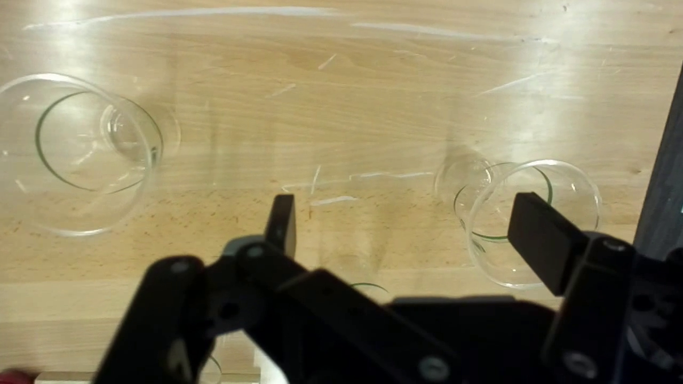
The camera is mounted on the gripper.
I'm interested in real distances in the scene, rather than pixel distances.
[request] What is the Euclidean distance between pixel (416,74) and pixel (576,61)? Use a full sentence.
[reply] A straight line from pixel (416,74) to pixel (576,61) would be 14.4 cm long.
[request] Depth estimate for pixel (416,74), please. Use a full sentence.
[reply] From the viewpoint of this photo, pixel (416,74) is 33.3 cm away.
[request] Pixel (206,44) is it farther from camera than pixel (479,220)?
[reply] No.
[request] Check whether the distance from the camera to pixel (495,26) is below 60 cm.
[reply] Yes.
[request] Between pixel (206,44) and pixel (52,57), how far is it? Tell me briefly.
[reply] The straight-line distance between pixel (52,57) and pixel (206,44) is 11.8 cm.
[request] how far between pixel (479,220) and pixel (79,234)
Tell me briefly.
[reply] The 3D distance between pixel (479,220) and pixel (79,234) comes to 36.9 cm.
